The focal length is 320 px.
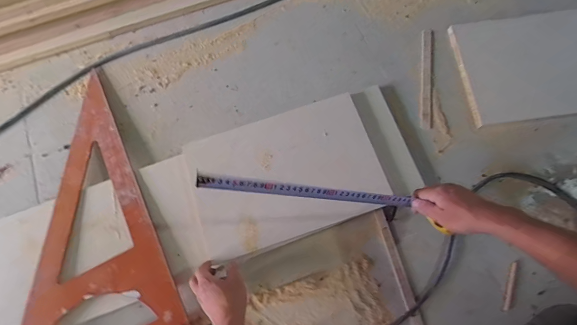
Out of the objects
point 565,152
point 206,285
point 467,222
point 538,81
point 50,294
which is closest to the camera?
point 467,222

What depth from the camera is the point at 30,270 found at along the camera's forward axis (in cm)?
61.5

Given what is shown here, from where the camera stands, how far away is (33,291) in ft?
1.96

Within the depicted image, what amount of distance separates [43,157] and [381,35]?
2.705ft

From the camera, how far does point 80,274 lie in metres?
0.60

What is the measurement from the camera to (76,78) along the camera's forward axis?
0.75m

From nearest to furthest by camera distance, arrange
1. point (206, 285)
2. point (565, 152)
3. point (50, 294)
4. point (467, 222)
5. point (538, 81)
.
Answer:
point (467, 222) < point (206, 285) < point (50, 294) < point (565, 152) < point (538, 81)

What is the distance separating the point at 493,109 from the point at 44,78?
148.9cm

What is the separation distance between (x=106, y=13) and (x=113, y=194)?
0.44 metres

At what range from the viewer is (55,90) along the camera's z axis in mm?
752

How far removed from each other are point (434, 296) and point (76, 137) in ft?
2.67

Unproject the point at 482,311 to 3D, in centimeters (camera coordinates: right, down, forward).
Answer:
(36.1, 27.7, 58.8)

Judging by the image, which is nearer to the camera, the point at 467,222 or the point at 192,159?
the point at 467,222

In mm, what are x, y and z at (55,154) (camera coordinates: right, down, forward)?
(-520, -18, 704)

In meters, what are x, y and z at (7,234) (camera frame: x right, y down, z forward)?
(-0.559, 0.142, 0.628)

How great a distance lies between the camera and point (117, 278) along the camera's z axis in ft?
1.94

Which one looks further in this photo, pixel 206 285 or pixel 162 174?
pixel 162 174

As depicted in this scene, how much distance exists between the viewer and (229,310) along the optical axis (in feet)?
1.57

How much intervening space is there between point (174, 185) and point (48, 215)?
0.866 ft

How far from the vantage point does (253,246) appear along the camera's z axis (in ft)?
1.96

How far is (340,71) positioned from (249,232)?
42.0cm

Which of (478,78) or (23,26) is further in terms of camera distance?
(478,78)

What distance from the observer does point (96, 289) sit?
588 mm
